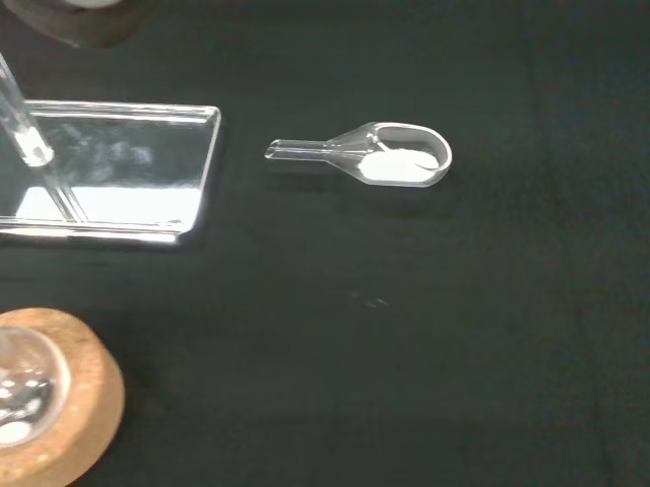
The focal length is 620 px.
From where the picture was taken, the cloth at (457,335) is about 30.4 cm away.
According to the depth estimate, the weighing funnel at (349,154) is 35.6 cm from the camera.
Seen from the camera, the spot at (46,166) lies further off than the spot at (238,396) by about 8.0 cm.
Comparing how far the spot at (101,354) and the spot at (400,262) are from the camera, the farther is the spot at (400,262).
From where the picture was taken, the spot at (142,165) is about 36.8 cm away.
